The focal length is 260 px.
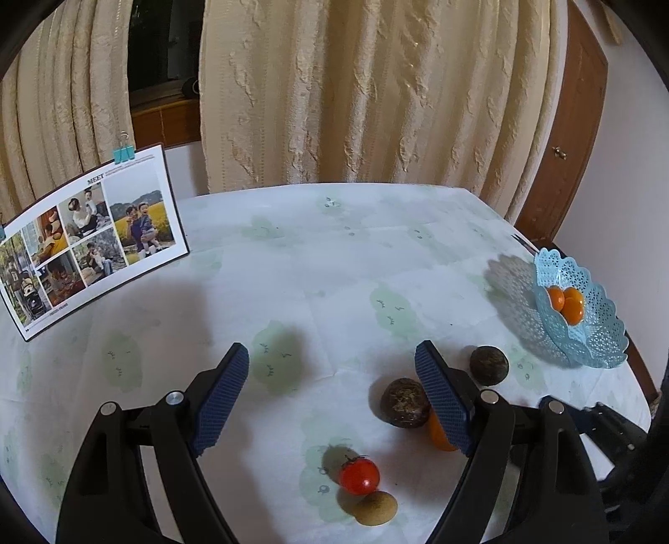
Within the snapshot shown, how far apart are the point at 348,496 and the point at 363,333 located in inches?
5.67

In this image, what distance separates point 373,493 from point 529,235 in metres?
2.076

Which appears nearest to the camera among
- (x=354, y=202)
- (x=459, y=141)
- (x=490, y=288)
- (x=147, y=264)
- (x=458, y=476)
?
(x=458, y=476)

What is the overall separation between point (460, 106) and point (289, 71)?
52.3 cm

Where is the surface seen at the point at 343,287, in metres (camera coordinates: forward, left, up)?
(0.274, -0.012, -0.011)

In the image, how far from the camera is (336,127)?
1.802 feet

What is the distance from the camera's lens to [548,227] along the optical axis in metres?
1.567

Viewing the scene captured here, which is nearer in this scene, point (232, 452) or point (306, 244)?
point (232, 452)

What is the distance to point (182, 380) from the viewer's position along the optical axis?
6.93 inches

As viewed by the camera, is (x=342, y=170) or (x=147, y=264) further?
(x=342, y=170)

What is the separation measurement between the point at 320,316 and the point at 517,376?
218mm

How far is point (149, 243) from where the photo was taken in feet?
0.813

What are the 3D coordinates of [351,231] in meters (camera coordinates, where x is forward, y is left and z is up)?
(0.351, -0.027, 0.062)

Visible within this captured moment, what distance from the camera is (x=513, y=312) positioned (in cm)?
26.7

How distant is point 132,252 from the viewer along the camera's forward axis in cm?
23.6

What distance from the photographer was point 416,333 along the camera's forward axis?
0.238m

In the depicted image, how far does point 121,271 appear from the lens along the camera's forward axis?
231 millimetres

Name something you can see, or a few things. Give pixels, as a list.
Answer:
- orange (439, 435)
